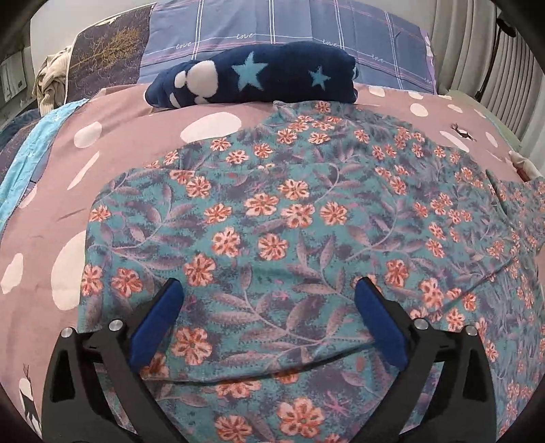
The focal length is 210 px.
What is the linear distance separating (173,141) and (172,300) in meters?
0.17

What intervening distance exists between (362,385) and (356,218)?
102mm

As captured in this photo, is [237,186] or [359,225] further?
[237,186]

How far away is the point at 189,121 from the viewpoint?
22.7 centimetres

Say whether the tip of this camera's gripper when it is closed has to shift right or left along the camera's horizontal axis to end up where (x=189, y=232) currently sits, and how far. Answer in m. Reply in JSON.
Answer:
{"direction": "left", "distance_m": 0.050}

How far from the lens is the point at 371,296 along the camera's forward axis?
0.09 m

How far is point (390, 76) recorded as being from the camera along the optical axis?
2.255ft

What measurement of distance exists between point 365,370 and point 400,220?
0.11 metres

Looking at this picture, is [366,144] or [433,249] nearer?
[433,249]

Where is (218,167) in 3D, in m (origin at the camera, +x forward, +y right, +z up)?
(0.163, -0.042, 0.044)

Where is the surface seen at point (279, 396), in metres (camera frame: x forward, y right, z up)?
(0.067, 0.004, -0.075)

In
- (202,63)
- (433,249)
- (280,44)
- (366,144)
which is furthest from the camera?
(202,63)

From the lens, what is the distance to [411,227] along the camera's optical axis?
13.2 cm

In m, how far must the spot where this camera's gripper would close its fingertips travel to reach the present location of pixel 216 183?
0.08

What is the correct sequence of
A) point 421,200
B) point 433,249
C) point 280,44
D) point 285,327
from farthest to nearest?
point 280,44
point 421,200
point 433,249
point 285,327

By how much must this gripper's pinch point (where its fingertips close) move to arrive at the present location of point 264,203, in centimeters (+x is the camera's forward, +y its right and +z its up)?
(0.9, -0.4, 4.7)

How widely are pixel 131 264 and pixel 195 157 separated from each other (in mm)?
105

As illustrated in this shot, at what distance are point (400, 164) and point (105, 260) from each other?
0.26 metres

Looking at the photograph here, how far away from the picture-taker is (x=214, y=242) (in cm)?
11.9

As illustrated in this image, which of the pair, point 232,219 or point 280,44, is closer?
point 232,219

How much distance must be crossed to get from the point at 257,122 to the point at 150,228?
16.2 cm

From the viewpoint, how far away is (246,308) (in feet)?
0.31

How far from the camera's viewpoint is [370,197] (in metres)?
0.14

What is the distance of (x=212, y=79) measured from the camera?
0.801 ft

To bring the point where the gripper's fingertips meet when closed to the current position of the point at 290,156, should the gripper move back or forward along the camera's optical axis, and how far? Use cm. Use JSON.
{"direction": "forward", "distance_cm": 4.0}

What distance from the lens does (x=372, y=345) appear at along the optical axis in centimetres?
8.1

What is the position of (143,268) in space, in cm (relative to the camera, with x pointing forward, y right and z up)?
(10.5, -7.4, -2.7)
